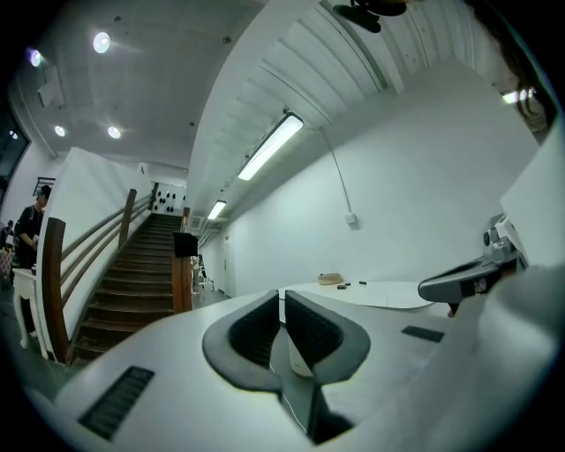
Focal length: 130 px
Which is closer to the camera if you compare the surface at <267, 215> and the surface at <285, 240>?
Answer:
the surface at <285, 240>
In this picture, how far from the camera is the surface at <204, 198>? Measure in cm.
Answer:
305 centimeters
The surface at <335, 297> and the surface at <320, 261>: which of them is farther from the lens?
Answer:
the surface at <320, 261>
How far away from the viewer does the surface at <288, 252> sit? Measure in cm.
Answer:
184 centimeters
Taking depth into account, what's the distance between the surface at <285, 240> and the surface at <320, 261>? Measure in cm.
Answer:
63 centimeters
